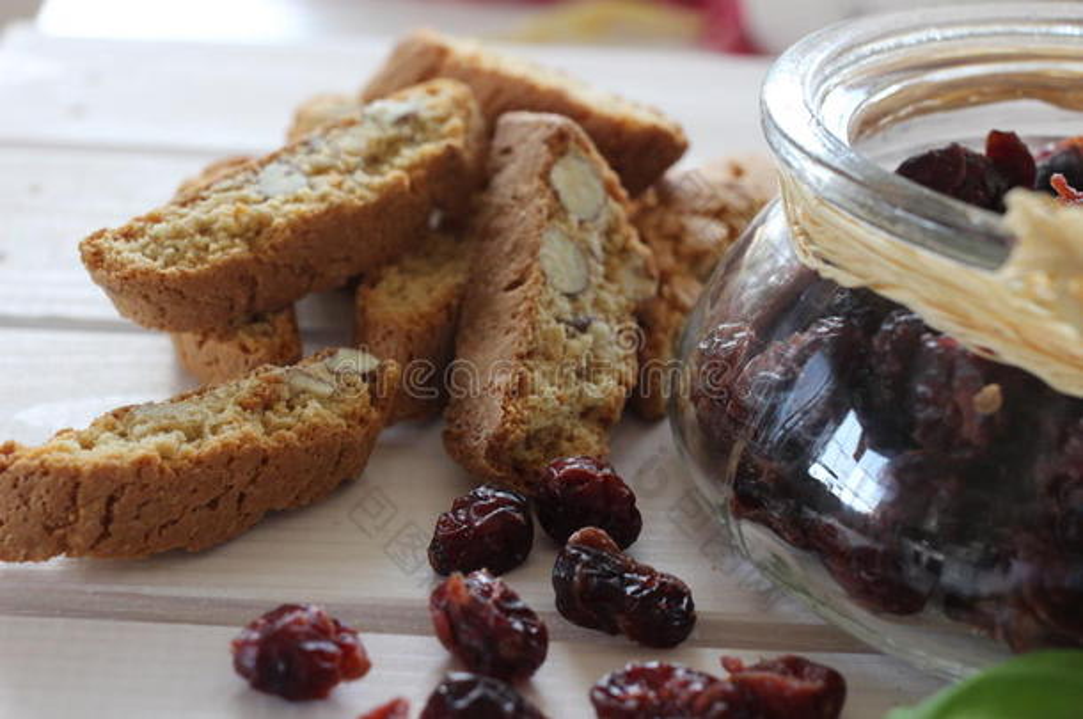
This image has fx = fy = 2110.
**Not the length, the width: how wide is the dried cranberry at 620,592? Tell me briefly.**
The dried cranberry at 620,592: about 0.4 in.

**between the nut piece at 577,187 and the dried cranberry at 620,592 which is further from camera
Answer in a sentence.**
My answer is the nut piece.

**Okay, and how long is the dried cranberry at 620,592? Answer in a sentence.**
I make the dried cranberry at 620,592 about 0.7 in.

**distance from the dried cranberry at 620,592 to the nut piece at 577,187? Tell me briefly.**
approx 2.7 in

